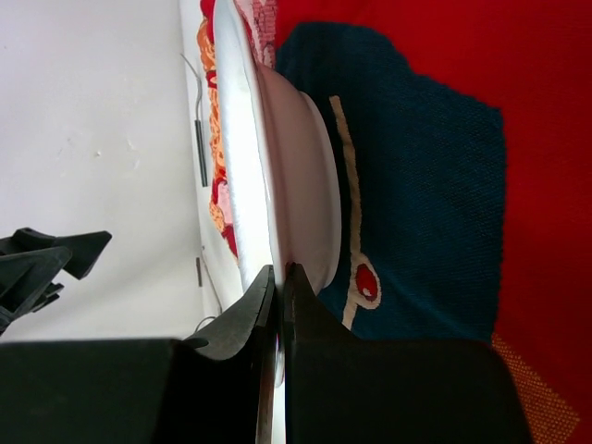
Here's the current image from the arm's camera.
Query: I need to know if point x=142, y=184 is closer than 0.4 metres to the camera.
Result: No.
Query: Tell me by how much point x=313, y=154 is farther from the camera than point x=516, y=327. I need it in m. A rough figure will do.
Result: Behind point x=516, y=327, at a greater camera distance, sits point x=313, y=154, by 0.05 metres.
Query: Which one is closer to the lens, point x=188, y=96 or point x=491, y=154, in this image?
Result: Looking at point x=188, y=96 and point x=491, y=154, what sits nearer the lens is point x=491, y=154.
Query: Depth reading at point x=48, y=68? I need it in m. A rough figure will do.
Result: Point x=48, y=68 lies at roughly 0.59 metres from the camera.
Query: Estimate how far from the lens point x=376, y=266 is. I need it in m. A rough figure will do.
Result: The estimated depth of point x=376, y=266 from the camera is 0.17 metres.
